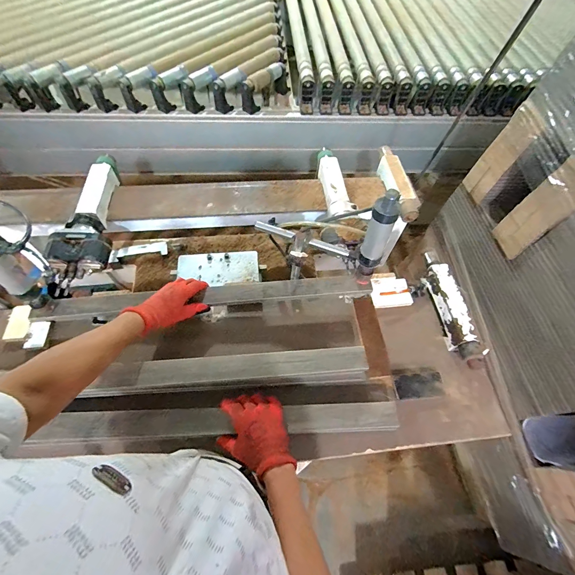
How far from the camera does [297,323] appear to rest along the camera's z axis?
74.3 centimetres

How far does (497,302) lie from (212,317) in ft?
3.342

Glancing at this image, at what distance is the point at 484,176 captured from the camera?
1086mm

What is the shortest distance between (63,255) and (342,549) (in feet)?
4.594

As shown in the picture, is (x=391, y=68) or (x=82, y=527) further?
(x=391, y=68)

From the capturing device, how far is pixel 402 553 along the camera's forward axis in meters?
1.167

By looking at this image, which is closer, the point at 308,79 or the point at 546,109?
the point at 546,109

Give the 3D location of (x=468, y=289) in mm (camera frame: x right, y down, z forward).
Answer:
(729, 8, 1220)

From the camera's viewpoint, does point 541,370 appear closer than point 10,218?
No

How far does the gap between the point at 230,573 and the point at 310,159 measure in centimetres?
143.7

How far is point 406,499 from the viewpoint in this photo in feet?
4.167

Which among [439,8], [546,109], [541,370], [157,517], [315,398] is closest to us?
[157,517]

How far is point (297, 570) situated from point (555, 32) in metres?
2.210

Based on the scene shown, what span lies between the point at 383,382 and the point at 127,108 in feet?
4.290

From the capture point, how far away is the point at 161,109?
46.21 inches

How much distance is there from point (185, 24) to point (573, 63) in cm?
140.6

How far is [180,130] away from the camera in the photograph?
1251mm

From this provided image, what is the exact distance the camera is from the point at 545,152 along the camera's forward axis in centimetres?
87.4

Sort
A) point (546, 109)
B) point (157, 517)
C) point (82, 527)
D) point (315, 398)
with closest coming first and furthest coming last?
point (82, 527) → point (157, 517) → point (315, 398) → point (546, 109)

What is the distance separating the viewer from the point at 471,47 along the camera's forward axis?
1495mm

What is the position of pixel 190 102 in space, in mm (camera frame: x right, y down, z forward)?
(-374, -712, 1163)

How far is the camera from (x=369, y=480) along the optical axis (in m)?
1.287

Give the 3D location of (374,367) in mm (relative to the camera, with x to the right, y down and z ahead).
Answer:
(192, 178, 672)
